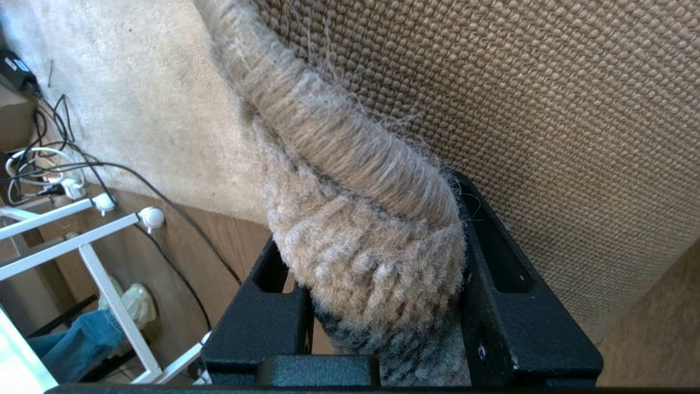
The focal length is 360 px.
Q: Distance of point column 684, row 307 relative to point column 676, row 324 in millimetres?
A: 34 millimetres
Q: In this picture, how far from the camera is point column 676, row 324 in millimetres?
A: 410 millimetres
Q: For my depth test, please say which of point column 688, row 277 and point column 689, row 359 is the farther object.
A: Point column 689, row 359
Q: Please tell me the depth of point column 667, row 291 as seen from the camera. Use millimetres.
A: 389 millimetres
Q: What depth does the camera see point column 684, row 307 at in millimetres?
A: 391 millimetres
